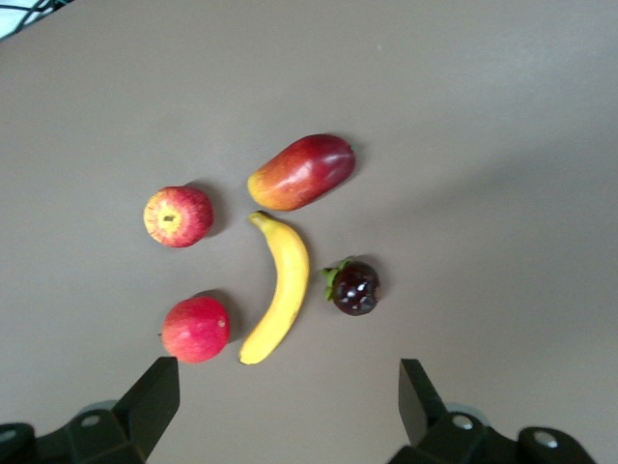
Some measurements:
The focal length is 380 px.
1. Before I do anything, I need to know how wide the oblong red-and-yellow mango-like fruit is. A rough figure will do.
I'd say 0.06 metres.
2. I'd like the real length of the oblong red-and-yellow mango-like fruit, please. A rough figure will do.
I'd put the oblong red-and-yellow mango-like fruit at 0.12 metres.
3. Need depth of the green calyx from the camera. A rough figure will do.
About 0.43 metres.
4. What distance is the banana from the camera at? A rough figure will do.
The camera is 0.44 metres from the banana.
